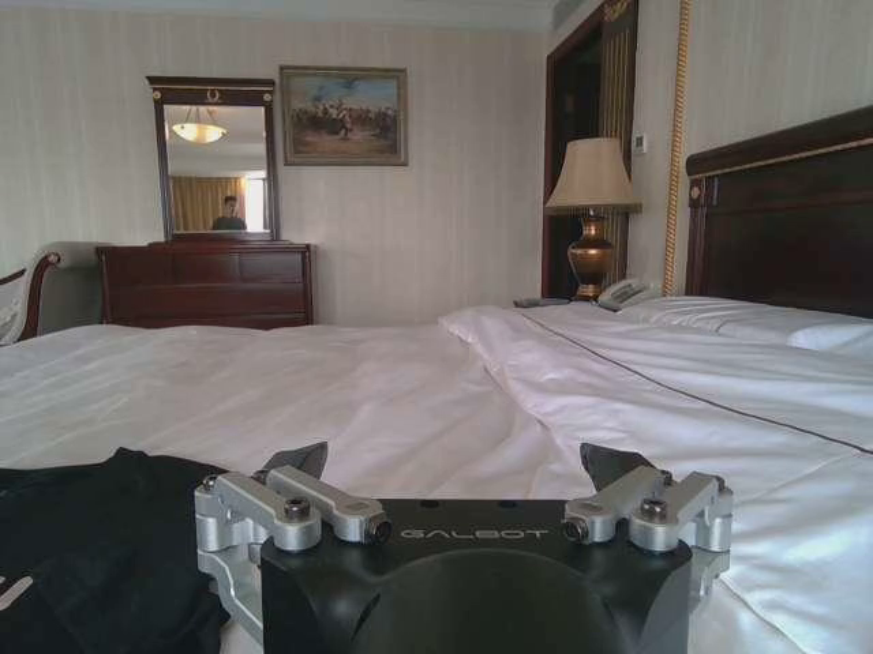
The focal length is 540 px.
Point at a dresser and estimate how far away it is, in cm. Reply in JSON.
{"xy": [253, 285], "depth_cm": 307.6}
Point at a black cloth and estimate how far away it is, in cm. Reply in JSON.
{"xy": [101, 534], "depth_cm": 46.8}
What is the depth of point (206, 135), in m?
3.319
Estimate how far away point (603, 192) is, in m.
2.292
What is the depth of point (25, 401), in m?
0.850
